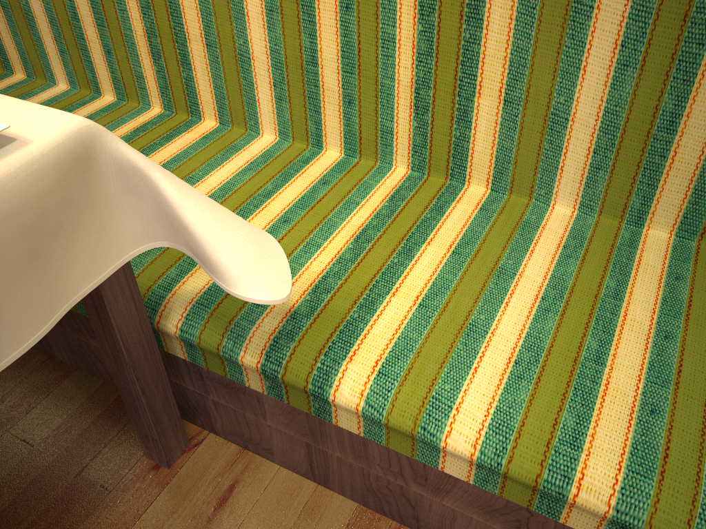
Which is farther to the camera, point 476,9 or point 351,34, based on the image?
point 351,34

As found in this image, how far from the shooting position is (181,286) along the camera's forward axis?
3.82 feet

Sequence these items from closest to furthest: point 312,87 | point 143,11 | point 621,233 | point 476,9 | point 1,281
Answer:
point 1,281
point 476,9
point 621,233
point 312,87
point 143,11

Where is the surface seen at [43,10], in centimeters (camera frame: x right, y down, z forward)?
(-88, -72, 173)

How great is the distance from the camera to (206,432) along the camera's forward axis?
132 cm

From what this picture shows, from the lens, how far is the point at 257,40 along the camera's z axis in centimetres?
144

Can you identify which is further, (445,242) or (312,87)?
(312,87)

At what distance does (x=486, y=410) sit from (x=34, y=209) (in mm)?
686

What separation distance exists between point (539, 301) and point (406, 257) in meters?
0.27

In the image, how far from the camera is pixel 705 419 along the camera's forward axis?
90 centimetres

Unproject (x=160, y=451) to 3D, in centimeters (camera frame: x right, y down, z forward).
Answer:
(-38, 37, 121)

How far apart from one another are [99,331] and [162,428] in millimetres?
267

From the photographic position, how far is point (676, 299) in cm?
110

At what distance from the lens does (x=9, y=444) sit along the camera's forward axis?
4.27ft

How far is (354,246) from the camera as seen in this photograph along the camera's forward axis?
1.24 metres

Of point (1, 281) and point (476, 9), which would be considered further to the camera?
point (476, 9)

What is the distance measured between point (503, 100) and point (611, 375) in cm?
59

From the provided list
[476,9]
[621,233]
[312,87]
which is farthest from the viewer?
[312,87]

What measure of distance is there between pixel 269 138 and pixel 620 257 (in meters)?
0.90

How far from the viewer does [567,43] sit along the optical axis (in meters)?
1.12

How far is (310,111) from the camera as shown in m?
1.49

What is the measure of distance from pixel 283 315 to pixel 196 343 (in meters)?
0.17

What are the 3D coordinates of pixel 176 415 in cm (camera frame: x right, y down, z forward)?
(-35, 30, 121)
